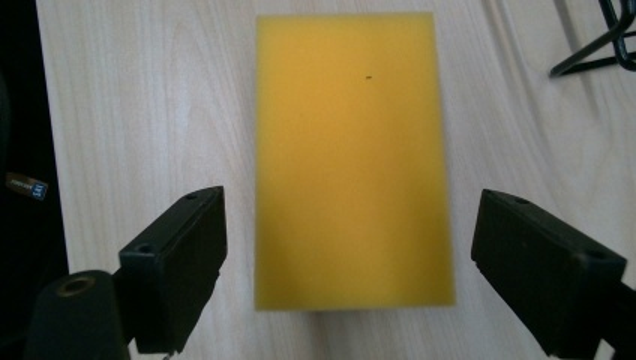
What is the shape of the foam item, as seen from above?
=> Rectangular.
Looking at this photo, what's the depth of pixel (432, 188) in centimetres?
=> 11.7
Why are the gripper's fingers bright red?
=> They are black, not red.
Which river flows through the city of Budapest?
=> The Danube flows through Budapest.
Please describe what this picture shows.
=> A yellow foam block lies on a pale wood-grain surface between two black gripper fingers, with part of a black wire object visible in the upper right corner.
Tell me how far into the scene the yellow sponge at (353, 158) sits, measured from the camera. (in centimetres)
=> 11.8
